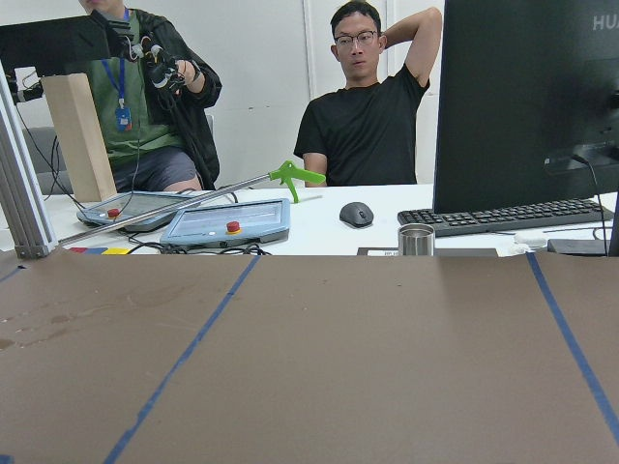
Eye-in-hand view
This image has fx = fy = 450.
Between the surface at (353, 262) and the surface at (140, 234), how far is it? Roughly 67.3 cm.
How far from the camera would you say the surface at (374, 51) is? Roughly 144.6 cm.
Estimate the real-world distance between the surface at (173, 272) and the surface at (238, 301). Roughly 15.2 cm.
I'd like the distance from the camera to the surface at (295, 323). Roughly 52.4 cm.
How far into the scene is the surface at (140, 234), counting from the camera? Roughly 112.0 cm.
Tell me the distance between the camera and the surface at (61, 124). Roughly 137.4 cm.
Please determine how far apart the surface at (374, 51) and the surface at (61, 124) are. Roughly 100.9 cm.
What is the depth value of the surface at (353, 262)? Roughly 65.8 cm.
